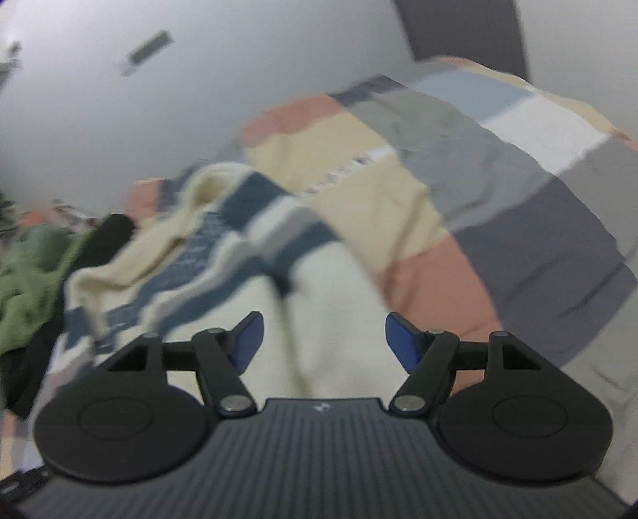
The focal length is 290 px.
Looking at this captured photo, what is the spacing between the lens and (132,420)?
1.70 inches

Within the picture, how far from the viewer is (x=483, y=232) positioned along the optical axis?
0.896 ft

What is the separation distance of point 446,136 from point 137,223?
2.429 feet

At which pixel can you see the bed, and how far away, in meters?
[478,179], 0.321 meters

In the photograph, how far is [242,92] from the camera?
146.3cm

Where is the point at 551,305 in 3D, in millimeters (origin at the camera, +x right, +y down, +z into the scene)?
(193, 49, 196)

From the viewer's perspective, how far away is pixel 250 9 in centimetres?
117.1

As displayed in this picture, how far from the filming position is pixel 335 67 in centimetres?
148.9

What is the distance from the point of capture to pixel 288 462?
0.132ft

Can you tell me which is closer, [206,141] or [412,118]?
[412,118]

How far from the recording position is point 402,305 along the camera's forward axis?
25.0 centimetres

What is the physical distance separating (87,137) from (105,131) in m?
0.148

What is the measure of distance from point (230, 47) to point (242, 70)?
160 mm

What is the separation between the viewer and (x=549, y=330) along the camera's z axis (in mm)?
184

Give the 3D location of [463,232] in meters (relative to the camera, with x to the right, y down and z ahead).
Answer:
(0.142, -0.014, 0.283)

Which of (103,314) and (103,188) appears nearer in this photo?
(103,314)

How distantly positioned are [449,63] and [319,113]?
396mm

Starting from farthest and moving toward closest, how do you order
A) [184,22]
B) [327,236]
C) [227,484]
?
[184,22], [327,236], [227,484]
